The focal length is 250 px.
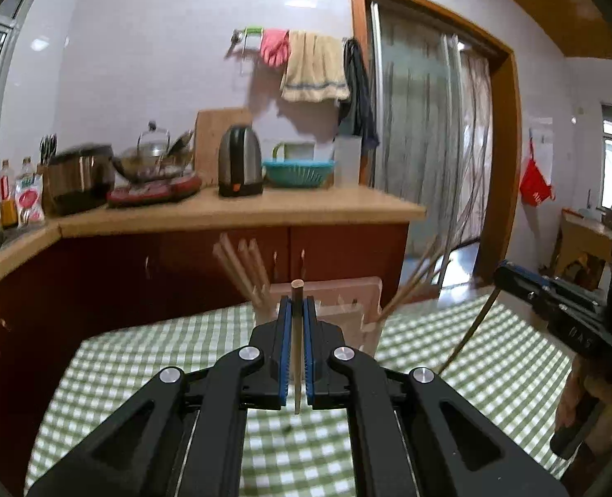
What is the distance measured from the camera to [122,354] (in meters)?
0.353

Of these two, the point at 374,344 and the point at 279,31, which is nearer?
the point at 374,344

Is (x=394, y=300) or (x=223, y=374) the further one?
(x=394, y=300)

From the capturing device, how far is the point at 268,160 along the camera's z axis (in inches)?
35.22

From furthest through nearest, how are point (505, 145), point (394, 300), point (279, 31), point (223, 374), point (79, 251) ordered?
point (505, 145)
point (279, 31)
point (79, 251)
point (394, 300)
point (223, 374)

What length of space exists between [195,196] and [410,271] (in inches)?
61.32

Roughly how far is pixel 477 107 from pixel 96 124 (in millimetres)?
2599

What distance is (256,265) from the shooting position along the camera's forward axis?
0.832ft

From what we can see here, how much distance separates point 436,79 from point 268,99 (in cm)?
126.9

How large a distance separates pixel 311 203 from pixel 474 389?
0.597 metres

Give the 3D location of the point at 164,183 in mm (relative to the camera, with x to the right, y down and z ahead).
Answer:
(-441, -202, 691)

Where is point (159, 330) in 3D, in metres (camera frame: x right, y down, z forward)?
(-0.313, 0.179, 0.462)

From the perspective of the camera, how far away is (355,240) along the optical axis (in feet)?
2.330

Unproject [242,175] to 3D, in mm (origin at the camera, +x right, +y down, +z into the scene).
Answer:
(-191, -220, 728)

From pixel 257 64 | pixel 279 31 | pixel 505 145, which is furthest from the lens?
pixel 505 145

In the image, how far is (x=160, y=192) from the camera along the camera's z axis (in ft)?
2.142

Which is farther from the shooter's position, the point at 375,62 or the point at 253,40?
the point at 375,62

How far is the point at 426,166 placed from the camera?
1.558m

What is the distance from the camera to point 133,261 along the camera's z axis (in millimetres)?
593

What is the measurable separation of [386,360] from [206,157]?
1021 mm

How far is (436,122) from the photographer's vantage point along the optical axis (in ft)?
4.783

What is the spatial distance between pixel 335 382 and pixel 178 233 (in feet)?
2.081

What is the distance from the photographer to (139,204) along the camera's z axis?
641mm
